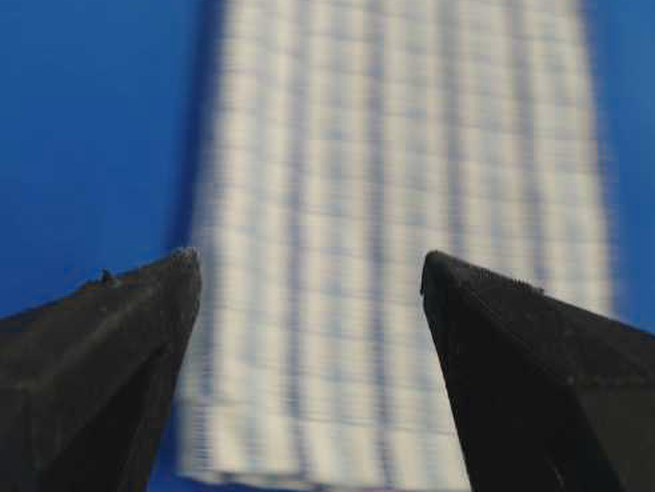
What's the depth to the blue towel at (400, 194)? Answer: About 0.284 m.
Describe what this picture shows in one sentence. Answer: Two dark gripper fingers are poised above a folded white and blue checked cloth lying on a blue surface, with the view slightly blurred.
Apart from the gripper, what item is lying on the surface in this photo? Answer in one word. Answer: Towel
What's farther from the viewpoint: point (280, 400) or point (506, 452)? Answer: Point (280, 400).
